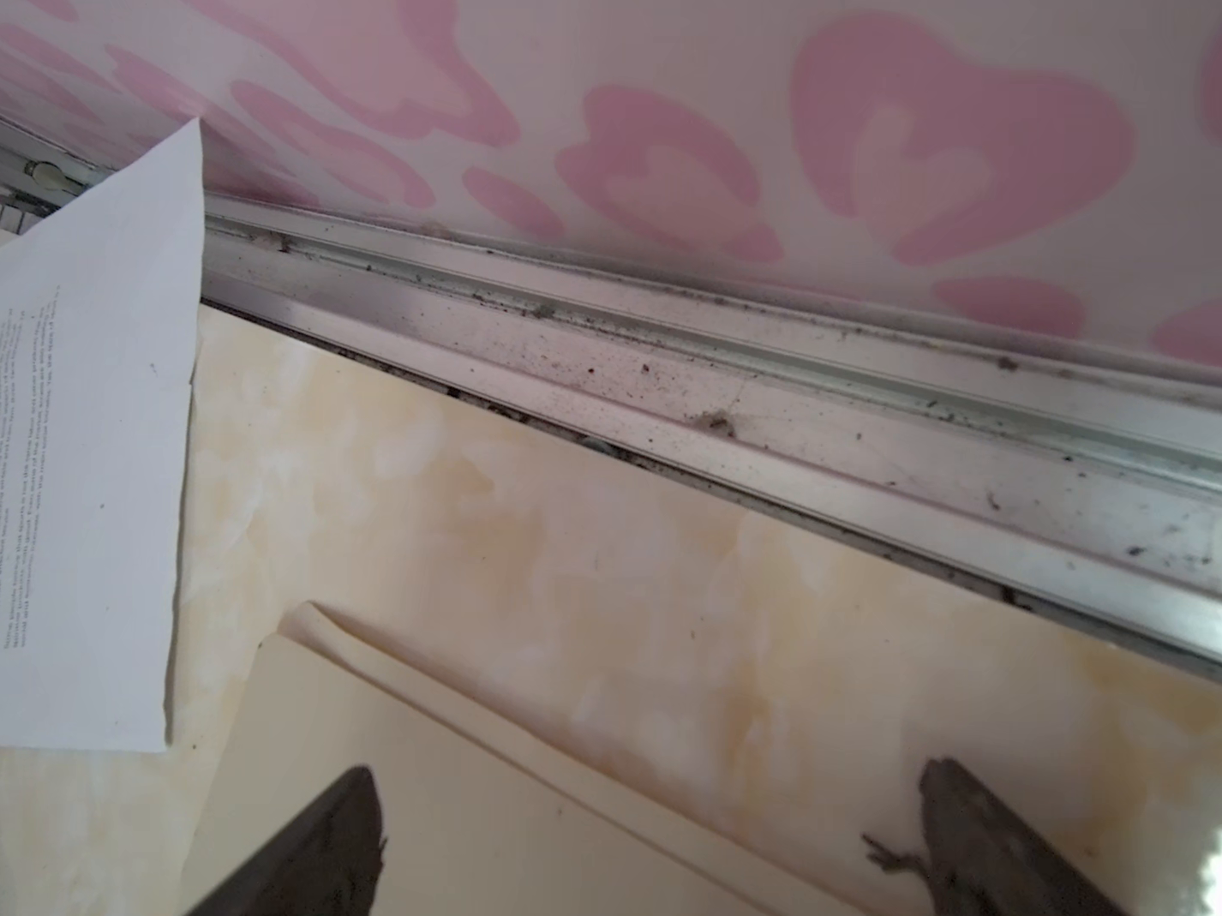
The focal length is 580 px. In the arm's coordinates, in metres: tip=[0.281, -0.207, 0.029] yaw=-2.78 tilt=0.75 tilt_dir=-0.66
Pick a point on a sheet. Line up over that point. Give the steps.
Sheet: pixel (21, 373)
Spot straight below the gripper: (692, 757)
Offset right in the image: about -0.305 m
Offset up in the image: about 0.114 m
Image right, in the arm's axes = (cos(yaw), sin(yaw)) = (cos(-2.78), sin(-2.78)) = (-0.935, -0.354)
Image up, in the arm's axes = (-sin(yaw), cos(yaw)) = (0.354, -0.935)
Move = offset right * image right + offset up * image up = -0.305 * (-0.935, -0.354) + 0.114 * (0.354, -0.935) = (0.326, 0.001) m
Target = tip + move = (0.281, -0.207) + (0.326, 0.001) = (0.607, -0.206) m
Length of the move = sqrt(0.326^2 + 0.001^2) = 0.326 m
Lined up already (within 0.02 m)? 0.326 >= 0.02, so no
